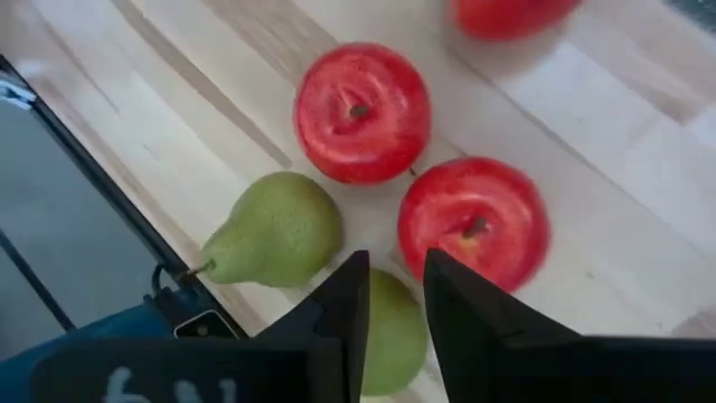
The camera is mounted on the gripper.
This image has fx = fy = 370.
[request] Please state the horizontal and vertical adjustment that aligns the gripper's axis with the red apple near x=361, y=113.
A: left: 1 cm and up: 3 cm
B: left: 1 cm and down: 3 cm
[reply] A
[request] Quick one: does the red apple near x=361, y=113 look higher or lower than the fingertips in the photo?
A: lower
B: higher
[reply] B
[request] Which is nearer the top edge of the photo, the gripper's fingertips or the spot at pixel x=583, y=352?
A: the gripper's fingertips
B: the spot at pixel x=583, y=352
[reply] A
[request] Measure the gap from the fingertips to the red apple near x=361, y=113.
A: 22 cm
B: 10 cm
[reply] B
